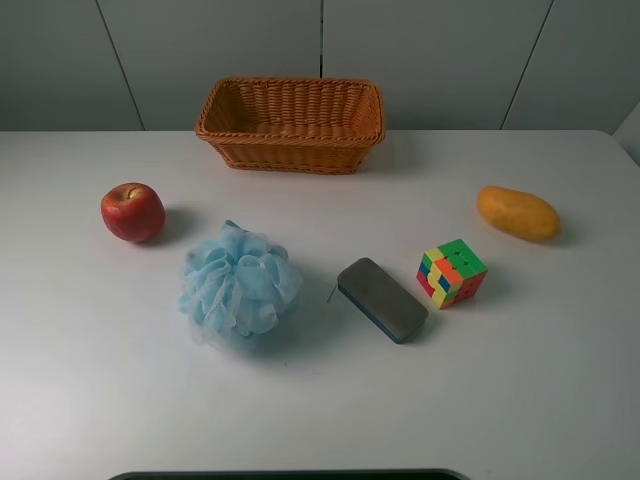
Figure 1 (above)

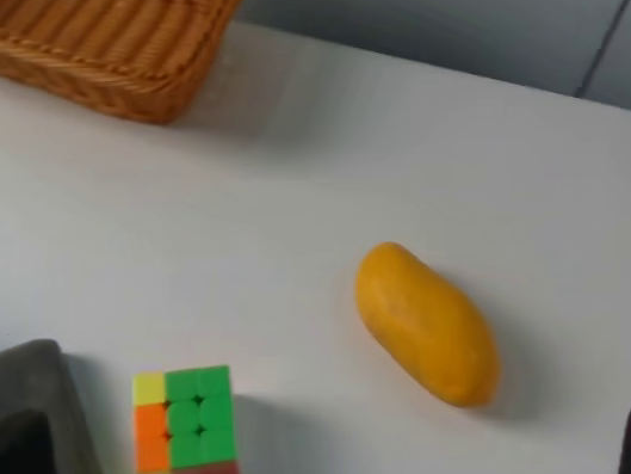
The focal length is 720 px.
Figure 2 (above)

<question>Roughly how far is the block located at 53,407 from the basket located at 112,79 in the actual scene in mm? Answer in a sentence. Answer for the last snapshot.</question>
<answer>A string stretched from the block located at 53,407 to the basket located at 112,79 would measure 209 mm.</answer>
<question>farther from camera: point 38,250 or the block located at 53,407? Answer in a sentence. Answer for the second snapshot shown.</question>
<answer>Measured from the camera, the farther of point 38,250 and the block located at 53,407 is point 38,250.</answer>
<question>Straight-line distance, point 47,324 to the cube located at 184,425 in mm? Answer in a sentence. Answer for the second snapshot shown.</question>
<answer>From point 47,324 to the cube located at 184,425 it is 142 mm.</answer>
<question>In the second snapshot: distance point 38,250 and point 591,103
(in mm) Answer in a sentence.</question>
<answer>The actual distance between point 38,250 and point 591,103 is close to 441 mm.</answer>
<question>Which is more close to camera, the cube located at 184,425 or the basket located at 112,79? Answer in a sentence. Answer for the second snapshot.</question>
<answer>Weighing the cube located at 184,425 against the basket located at 112,79 for camera distance, the nearer is the cube.</answer>
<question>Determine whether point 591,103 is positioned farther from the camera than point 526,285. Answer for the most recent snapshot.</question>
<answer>Yes</answer>
